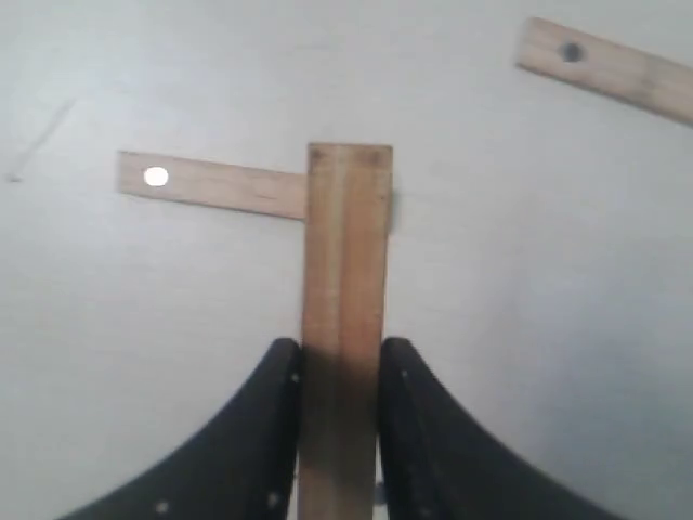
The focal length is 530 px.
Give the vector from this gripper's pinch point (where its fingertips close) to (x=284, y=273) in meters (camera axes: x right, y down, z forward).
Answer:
(-0.024, -0.018, 0.097)

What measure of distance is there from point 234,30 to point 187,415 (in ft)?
0.525

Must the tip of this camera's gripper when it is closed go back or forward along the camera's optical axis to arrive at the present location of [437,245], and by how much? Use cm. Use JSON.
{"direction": "forward", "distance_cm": 8.7}

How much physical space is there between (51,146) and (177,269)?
0.077 m

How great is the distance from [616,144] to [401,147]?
0.259 ft

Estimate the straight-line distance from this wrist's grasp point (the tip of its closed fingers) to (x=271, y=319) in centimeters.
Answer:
10.2

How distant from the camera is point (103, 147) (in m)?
0.229

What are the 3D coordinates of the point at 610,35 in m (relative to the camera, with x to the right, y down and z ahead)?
(0.098, -0.075, 0.200)

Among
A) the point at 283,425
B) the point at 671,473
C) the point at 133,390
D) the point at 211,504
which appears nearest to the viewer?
the point at 211,504

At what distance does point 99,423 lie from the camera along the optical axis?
0.750 ft

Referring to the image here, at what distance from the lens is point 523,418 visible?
20.2 centimetres

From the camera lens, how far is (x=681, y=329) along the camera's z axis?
194mm

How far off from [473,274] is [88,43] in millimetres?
188

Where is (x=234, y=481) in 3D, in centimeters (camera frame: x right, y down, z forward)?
(-1.3, 2.9, 6.5)

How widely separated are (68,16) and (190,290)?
12.9 centimetres

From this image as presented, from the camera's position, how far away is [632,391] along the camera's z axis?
196mm

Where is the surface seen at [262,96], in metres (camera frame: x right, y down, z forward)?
(-0.034, -0.058, 0.218)

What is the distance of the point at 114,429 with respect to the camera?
22.8 cm

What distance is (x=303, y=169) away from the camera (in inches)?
8.48

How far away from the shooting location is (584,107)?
0.657ft

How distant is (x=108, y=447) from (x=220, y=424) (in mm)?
181

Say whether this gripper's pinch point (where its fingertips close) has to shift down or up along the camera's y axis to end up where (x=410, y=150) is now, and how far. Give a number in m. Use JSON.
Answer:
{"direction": "up", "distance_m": 0.067}

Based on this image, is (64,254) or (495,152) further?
(64,254)

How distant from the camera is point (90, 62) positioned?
0.229 metres

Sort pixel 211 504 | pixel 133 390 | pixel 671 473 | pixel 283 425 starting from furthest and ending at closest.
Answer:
pixel 133 390 > pixel 671 473 > pixel 283 425 > pixel 211 504

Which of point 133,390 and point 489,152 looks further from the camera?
point 133,390

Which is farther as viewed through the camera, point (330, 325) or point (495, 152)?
point (495, 152)
